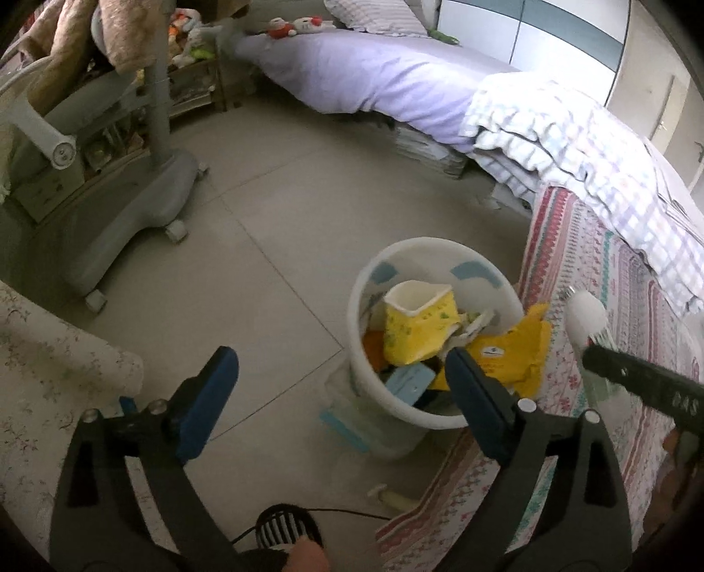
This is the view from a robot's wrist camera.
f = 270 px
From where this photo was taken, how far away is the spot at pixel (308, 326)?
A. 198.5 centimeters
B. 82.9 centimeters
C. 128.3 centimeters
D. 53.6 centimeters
D
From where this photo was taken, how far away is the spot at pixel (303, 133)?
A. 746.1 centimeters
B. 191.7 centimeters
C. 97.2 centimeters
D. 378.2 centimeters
C
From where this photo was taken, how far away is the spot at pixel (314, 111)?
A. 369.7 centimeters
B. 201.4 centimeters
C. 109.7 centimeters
C
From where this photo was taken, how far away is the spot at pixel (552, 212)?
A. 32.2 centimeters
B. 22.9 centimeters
A
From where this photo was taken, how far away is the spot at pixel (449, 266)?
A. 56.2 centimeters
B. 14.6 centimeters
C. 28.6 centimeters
C
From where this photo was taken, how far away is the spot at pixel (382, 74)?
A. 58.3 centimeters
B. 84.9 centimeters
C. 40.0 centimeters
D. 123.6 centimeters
A
